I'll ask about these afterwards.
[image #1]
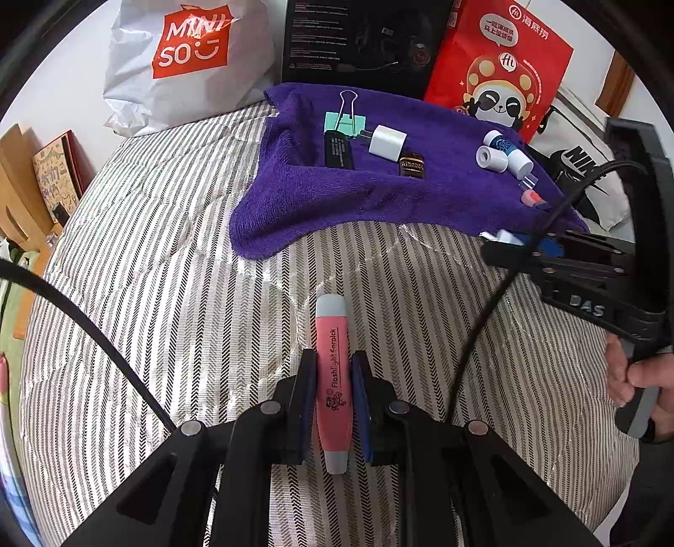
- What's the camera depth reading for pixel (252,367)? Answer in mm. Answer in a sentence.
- Pixel (252,367) is at a depth of 121 mm.
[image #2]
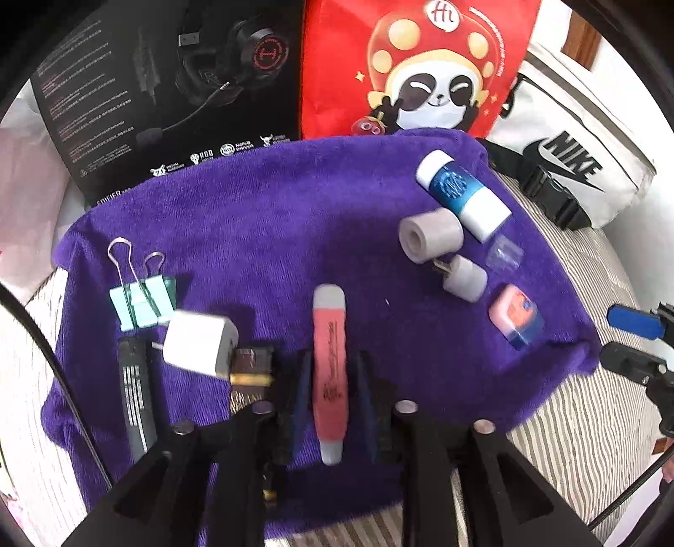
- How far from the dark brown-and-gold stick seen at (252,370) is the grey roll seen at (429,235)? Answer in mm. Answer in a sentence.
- The direct distance between the grey roll seen at (429,235) and the dark brown-and-gold stick seen at (252,370) works out to 118 mm.
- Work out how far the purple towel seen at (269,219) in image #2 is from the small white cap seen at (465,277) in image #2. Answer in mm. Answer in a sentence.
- As the crow flies, the purple towel seen at (269,219) in image #2 to the small white cap seen at (465,277) in image #2 is 129 mm.
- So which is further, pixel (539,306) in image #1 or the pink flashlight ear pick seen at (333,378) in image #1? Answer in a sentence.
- As for pixel (539,306) in image #1 and the pink flashlight ear pick seen at (333,378) in image #1, the farther away is pixel (539,306) in image #1.
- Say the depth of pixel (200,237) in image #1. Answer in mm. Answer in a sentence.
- Along the camera's viewing axis, pixel (200,237) in image #1 is 156 mm out.
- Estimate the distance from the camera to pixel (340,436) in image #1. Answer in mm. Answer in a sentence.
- The z-distance from the camera to pixel (340,436) in image #1 is 102 mm.
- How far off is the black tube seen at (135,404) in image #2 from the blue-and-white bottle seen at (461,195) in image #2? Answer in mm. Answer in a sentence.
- Between the blue-and-white bottle seen at (461,195) in image #2 and the black tube seen at (135,404) in image #2, the distance is 241 mm.
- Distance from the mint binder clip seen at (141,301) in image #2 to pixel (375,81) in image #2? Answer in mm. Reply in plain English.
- Straight-line distance, pixel (375,81) in image #2 to the mint binder clip seen at (141,301) in image #2: 222 mm.
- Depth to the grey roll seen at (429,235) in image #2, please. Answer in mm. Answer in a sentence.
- Measured from the camera, the grey roll seen at (429,235) in image #2 is 138 mm away.
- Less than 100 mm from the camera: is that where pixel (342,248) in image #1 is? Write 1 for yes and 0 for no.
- 0
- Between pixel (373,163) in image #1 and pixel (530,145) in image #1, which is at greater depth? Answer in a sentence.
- Between pixel (530,145) in image #1 and pixel (373,163) in image #1, the one that lies farther from the camera is pixel (530,145) in image #1.
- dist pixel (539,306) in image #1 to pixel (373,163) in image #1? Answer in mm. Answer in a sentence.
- Measured in 3D, the distance from pixel (539,306) in image #1 to pixel (373,163) in image #1 is 191 mm.
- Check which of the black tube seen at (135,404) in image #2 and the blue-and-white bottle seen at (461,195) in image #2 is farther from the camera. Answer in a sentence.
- Of the black tube seen at (135,404) in image #2 and the blue-and-white bottle seen at (461,195) in image #2, the camera is farther from the blue-and-white bottle.
